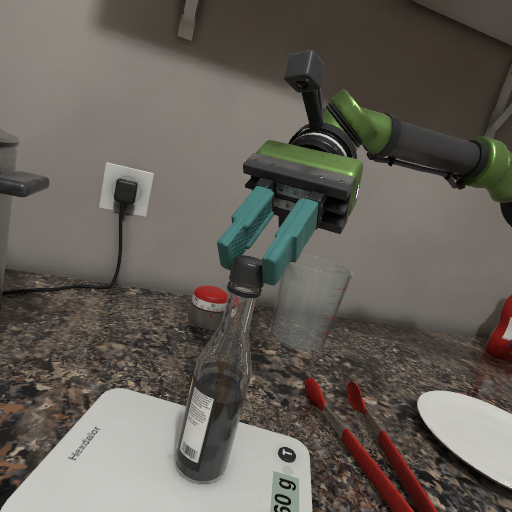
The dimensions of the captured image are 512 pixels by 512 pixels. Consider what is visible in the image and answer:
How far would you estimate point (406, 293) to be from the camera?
34.96 inches

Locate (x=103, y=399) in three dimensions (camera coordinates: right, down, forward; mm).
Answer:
(-153, 144, 379)

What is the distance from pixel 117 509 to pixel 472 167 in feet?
1.637

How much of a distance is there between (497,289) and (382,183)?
44.4cm

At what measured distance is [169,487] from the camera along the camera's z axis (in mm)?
300

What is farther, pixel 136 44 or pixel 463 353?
pixel 463 353

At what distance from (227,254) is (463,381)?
612 millimetres

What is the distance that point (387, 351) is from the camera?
73.4 centimetres

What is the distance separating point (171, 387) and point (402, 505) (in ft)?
0.882

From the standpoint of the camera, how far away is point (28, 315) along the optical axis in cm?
53.3

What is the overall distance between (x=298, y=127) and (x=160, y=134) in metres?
0.257

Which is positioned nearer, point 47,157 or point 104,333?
point 104,333

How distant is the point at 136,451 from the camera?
1.071 ft

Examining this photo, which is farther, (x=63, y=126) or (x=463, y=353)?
(x=463, y=353)

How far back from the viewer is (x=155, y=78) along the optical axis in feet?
2.102

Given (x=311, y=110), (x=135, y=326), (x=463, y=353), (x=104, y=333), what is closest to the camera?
(x=311, y=110)

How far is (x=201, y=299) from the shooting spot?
0.615m

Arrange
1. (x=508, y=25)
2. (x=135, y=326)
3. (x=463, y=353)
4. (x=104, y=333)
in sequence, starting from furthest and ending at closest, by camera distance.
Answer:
(x=463, y=353)
(x=508, y=25)
(x=135, y=326)
(x=104, y=333)

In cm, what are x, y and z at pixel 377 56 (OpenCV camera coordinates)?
(23.1, -37.9, 71.8)

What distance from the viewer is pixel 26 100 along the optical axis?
0.606 metres

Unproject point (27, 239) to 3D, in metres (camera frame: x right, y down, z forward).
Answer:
(-0.401, -0.029, 0.663)

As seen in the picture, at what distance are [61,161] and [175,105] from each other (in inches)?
8.53

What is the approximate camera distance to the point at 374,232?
82.3 centimetres
